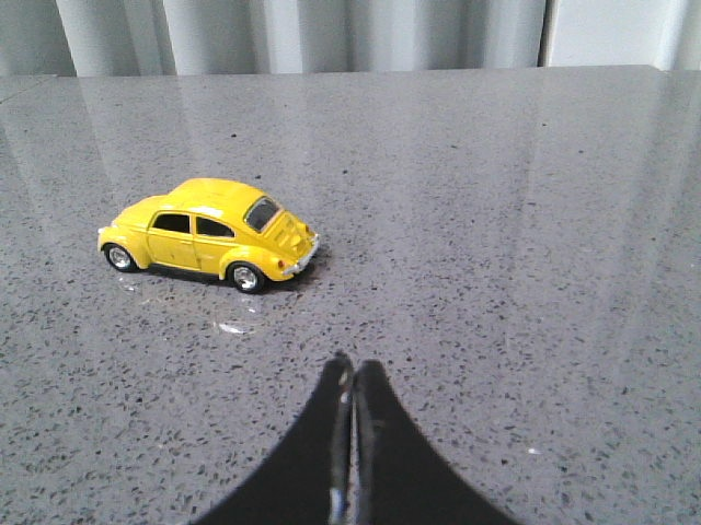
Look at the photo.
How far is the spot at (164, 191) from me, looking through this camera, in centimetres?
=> Somewhere near 35.2 centimetres.
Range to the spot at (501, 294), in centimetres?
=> 24.5 centimetres, roughly.
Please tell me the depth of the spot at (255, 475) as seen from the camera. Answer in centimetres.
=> Depth: 7.2 centimetres.
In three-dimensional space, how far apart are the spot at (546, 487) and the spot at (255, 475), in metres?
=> Looks like 0.121 metres.
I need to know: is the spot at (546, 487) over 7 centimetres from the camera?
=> Yes.
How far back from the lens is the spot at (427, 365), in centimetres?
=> It's 20.7 centimetres away.
